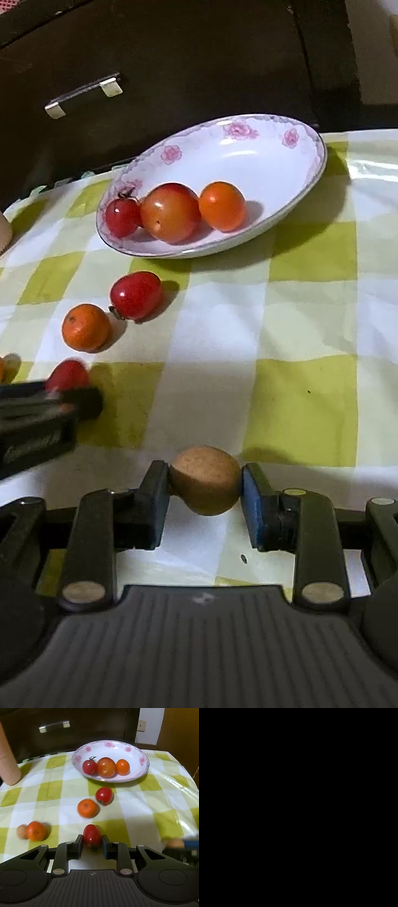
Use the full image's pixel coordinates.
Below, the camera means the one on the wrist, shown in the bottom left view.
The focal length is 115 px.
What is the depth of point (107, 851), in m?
0.104
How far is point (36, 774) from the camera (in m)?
0.274
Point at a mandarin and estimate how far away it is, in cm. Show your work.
Position in the image: (87, 808)
Edge pixels: (79, 801), (95, 815)
Span in the image = √((95 - 79)² + (815 - 801)²) = 21 px
Real span ≈ 3.5 cm
Depth = focal length × real span / span in the image = 115 × 3.5 / 21 = 19.2 cm
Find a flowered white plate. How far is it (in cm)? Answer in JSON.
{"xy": [124, 749], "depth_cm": 28.9}
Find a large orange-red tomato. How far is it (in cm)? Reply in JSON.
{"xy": [106, 767], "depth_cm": 21.8}
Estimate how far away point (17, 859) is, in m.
0.065
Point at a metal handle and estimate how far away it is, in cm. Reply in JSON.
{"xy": [54, 726], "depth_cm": 25.4}
